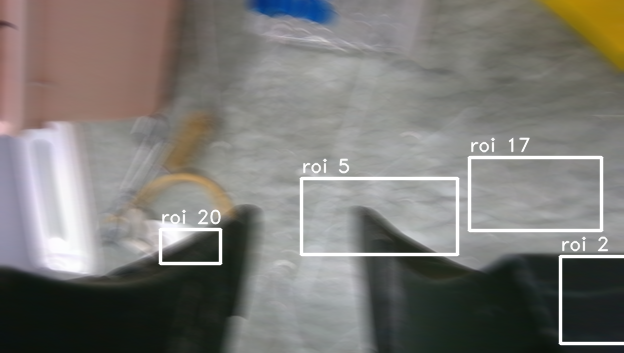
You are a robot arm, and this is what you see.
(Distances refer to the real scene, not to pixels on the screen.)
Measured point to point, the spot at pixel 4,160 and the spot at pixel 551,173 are 32.7 inches apart.
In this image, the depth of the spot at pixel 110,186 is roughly 18.5 inches.
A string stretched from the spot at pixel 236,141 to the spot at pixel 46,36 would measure 6.8 inches.
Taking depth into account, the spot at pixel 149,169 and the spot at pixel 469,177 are 14.7 inches apart.
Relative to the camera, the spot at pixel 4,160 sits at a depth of 23.2 inches.
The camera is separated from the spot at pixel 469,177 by 8.7 inches.
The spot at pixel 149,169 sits 16.1 inches from the camera.
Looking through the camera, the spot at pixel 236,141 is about 13.0 inches away.
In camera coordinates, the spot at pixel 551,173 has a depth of 7.8 inches.
